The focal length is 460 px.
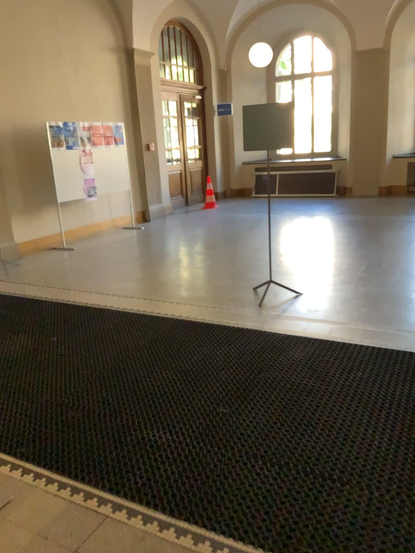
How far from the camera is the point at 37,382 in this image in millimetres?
3145

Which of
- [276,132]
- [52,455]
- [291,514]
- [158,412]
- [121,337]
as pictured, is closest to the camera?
[291,514]

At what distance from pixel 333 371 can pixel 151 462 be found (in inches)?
54.2

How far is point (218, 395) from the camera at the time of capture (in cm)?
286

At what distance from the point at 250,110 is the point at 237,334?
2.05 m

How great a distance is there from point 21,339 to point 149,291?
1435 millimetres

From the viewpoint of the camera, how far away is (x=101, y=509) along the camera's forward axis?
201 centimetres

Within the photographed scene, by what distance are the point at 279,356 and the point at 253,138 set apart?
209cm

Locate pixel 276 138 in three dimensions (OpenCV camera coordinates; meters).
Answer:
(0.64, -1.20, 4.20)

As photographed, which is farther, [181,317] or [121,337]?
[181,317]

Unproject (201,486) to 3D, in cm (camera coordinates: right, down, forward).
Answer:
(-3, 98, 211)

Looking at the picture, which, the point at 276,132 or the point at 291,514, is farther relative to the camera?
the point at 276,132

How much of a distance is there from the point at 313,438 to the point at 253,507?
57cm

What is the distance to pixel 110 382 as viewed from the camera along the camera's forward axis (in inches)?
121

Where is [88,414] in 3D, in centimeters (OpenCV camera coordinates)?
(-69, 85, 271)

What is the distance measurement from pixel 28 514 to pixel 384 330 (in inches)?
110

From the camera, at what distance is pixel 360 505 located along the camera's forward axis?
195cm

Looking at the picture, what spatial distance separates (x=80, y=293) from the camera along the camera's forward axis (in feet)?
16.3

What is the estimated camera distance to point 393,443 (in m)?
2.33

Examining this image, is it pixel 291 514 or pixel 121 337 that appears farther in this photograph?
pixel 121 337

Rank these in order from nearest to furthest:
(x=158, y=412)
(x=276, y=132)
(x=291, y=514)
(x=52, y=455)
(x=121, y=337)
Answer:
(x=291, y=514), (x=52, y=455), (x=158, y=412), (x=121, y=337), (x=276, y=132)

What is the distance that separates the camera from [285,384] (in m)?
2.93

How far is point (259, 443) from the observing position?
2389 mm
